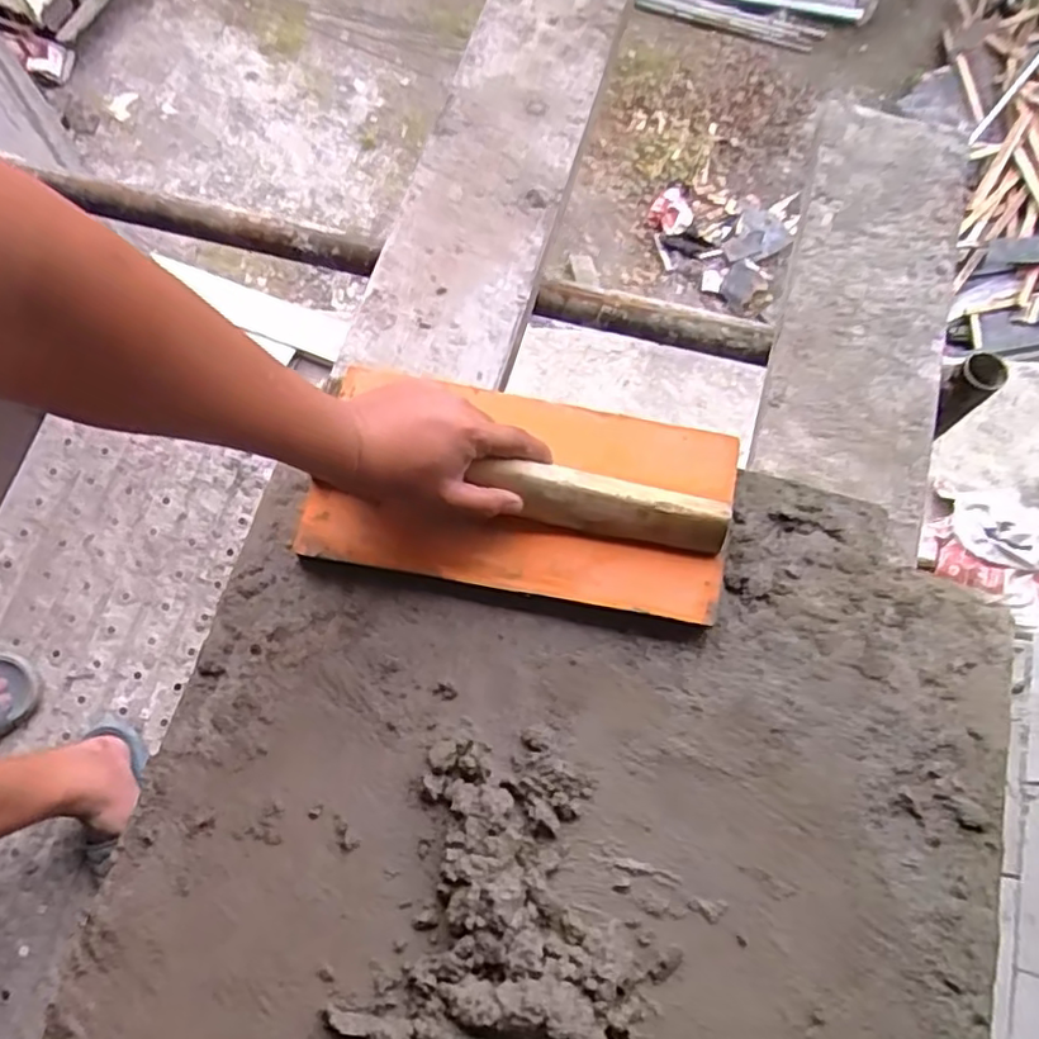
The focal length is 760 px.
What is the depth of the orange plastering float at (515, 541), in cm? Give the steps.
Edge pixels: (309, 487), (722, 558)
True size: about 32.4 cm
Size in pixels = sqrt((722 - 309)^2 + (558 - 487)^2) = 419 px
Distance from the camera = focal length * true size / size in pixels = 760 * 32.4 / 419 = 58.8 cm
